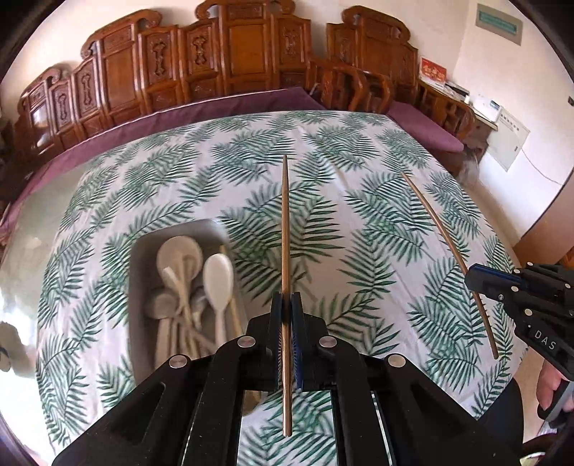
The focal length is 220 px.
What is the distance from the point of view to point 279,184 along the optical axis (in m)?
0.362

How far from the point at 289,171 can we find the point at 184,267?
24.9cm

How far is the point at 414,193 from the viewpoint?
0.380m

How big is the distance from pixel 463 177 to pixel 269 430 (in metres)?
1.853

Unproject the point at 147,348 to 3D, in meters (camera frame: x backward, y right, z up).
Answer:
(-0.181, -0.148, -0.110)

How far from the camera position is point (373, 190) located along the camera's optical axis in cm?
37.2

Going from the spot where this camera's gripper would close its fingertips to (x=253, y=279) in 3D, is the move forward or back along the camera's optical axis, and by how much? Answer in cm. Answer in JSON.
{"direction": "forward", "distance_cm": 13.3}

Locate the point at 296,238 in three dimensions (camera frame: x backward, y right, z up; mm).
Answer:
(-301, 14, 8)

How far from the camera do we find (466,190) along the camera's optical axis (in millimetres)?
1216

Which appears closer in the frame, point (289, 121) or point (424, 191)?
point (424, 191)

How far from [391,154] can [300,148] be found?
22.7 centimetres

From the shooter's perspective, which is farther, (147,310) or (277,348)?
(147,310)

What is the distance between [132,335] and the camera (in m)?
0.164

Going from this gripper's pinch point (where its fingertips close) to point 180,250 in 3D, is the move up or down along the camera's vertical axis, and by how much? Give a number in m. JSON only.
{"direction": "up", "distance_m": 0.027}

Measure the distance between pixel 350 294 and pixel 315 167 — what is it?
0.820 feet

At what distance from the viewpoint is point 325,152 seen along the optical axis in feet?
1.413

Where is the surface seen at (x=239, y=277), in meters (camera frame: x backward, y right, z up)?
(-0.264, -0.057, -0.041)

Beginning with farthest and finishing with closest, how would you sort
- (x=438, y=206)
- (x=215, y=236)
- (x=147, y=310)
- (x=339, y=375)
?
(x=438, y=206) → (x=215, y=236) → (x=147, y=310) → (x=339, y=375)

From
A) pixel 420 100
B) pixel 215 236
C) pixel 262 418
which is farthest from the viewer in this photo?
pixel 420 100

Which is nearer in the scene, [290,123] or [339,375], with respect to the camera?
[339,375]

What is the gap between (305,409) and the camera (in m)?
0.180

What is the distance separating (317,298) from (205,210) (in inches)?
8.32

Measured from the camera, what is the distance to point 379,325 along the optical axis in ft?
0.775

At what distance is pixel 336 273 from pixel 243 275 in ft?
0.382

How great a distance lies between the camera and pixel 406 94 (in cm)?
109.9

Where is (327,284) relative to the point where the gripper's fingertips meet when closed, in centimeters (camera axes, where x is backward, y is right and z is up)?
(-13.5, 5.0, -1.4)

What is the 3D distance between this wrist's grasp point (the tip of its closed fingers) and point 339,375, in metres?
0.072
